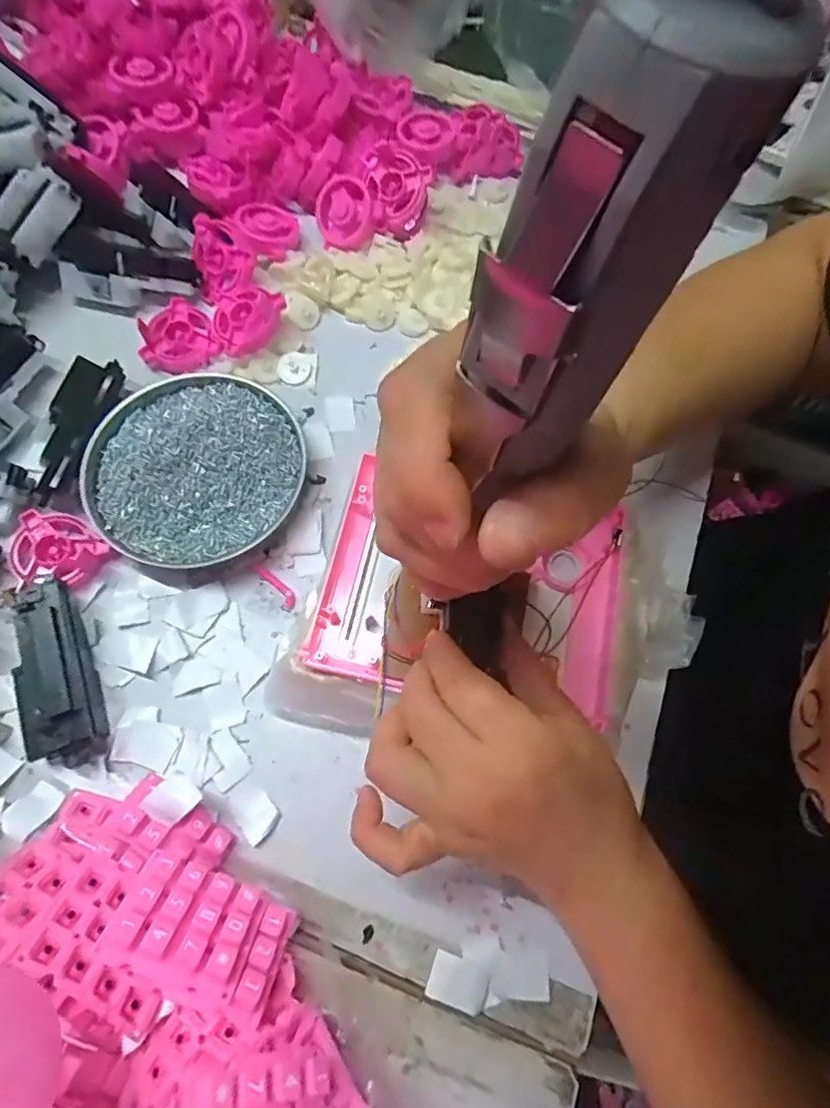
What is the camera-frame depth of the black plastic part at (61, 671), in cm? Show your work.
Opposite edges: (40, 581), (70, 765)
Real size across the line of sight ≈ 10.4 cm
Apparent size = √((70 − 40)² + (765 − 581)²) = 186 px
Focal length ≈ 570 px
Distance from the camera = focal length × real size ÷ apparent size = 570 × 10.4 ÷ 186 = 31.9 cm
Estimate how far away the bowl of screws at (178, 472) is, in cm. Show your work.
Opposite edges: (79, 471), (307, 471)
Real size across the line of sight ≈ 14.7 cm
Apparent size = 307 − 79 = 228 px
Distance from the camera = focal length × real size ÷ apparent size = 570 × 14.7 ÷ 228 = 36.8 cm
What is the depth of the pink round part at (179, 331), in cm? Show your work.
Opposite edges: (139, 349), (222, 349)
Real size across the line of sight ≈ 5.9 cm
Apparent size = 222 − 139 = 83 px
Distance from the camera = focal length × real size ÷ apparent size = 570 × 5.9 ÷ 83 = 40.5 cm
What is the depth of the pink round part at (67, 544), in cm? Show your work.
Opposite edges: (7, 552), (114, 552)
Real size across the line of sight ≈ 6.5 cm
Apparent size = 114 − 7 = 107 px
Distance from the camera = focal length × real size ÷ apparent size = 570 × 6.5 ÷ 107 = 34.6 cm
